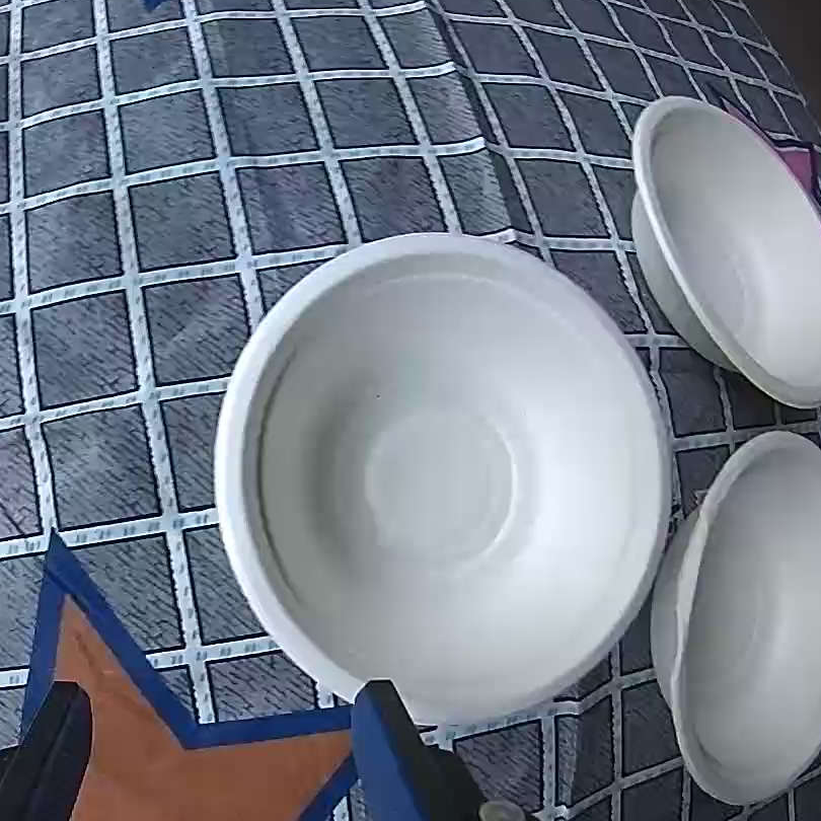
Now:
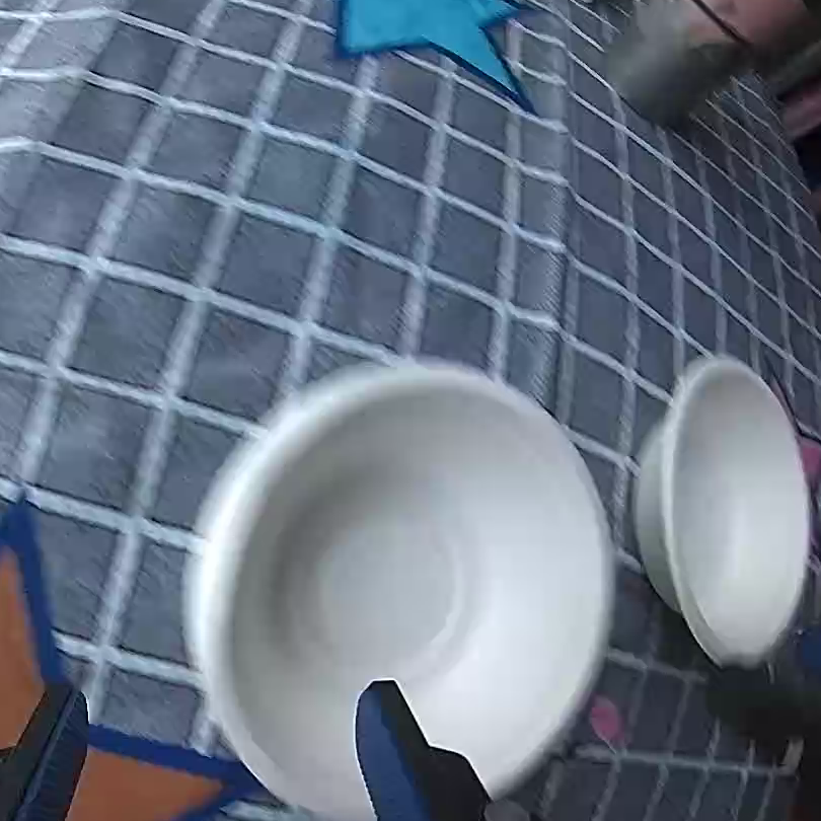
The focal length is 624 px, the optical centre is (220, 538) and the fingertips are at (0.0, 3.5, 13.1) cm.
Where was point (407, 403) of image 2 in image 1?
[350, 295]
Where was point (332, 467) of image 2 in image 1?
[324, 385]
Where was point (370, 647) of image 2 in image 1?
[450, 542]
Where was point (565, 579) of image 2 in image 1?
[598, 393]
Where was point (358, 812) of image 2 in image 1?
[506, 702]
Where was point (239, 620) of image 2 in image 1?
[283, 571]
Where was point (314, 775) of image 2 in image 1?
[440, 688]
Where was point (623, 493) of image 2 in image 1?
[629, 274]
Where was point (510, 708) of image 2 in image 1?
[604, 545]
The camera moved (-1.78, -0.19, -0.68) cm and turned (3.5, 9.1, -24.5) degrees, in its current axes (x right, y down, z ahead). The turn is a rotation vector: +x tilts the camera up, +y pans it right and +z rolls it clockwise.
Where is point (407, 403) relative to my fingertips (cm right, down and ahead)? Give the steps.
Same point in image 1: (350, 295)
Lens distortion: too large to triangulate
Depth by eye ≈ 17.0 cm
Right of the camera ≈ 5.4 cm
Down from the camera ≈ -3.9 cm
Offset = (right, down, depth) - fingertips = (5.4, -3.9, 17.0) - (0.0, 3.5, 13.1) = (5.4, -7.4, 3.9) cm
Between the fingers? no
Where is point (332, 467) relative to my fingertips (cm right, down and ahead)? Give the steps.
Same point in image 1: (324, 385)
Lens distortion: small
Without the rotation = (324, 385) rotated by (-3.5, -9.1, 24.5) degrees = (271, 461)
Parallax in x = 271 - 332 = -61 px
Pixels from centre = 271 - 220 = 51 px
Depth = (focal length * move right - pixels from centre * move ahead) / parallax = (624 * (-1.78) - 51 * (-0.68)) / (-61) = (-1110.72 - (-34.68)) / (-61) = -1076.04 / (-61) = 17.6 cm
Right of the camera = (x - centre x) * depth / focal length = (332 - 220) * 17.6 / 624 = 3.2 cm
Down from the camera = (y - centre y) * depth / focal length = (467 - 538) * 17.6 / 624 = -2.0 cm
Offset = (right, down, depth) - fingertips = (3.2, -2.0, 17.6) - (0.0, 3.5, 13.1) = (3.2, -5.5, 4.5) cm
Between the fingers? no
